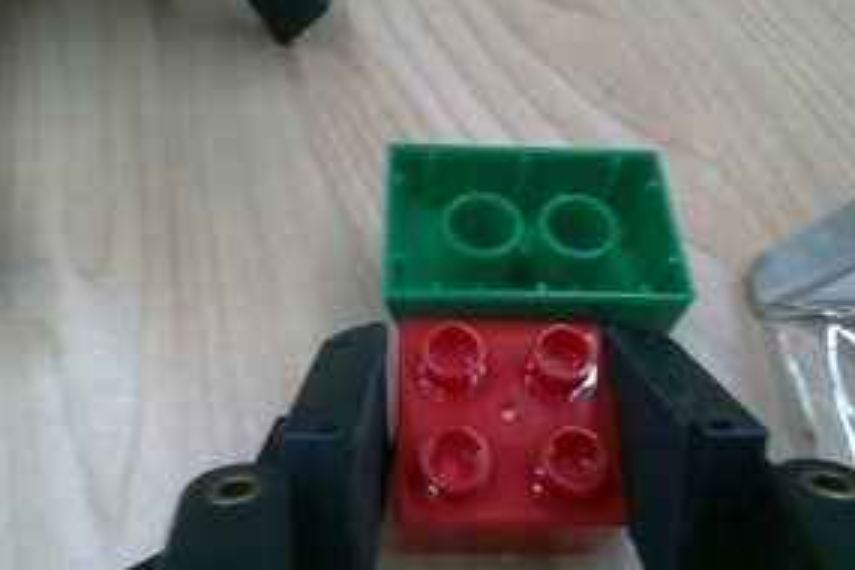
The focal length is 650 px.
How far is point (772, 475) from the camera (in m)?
0.066
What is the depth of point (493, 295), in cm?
8.5
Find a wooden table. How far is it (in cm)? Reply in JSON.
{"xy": [106, 331], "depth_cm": 11.8}
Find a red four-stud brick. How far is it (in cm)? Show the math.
Location: (511, 430)
Edges: (400, 435), (616, 435)
Size in the image = 616 - 400 = 216 px
True size ≈ 2.7 cm
Depth = focal length · true size / size in the image = 650 · 2.7 / 216 = 8.1 cm
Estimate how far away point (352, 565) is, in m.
0.069
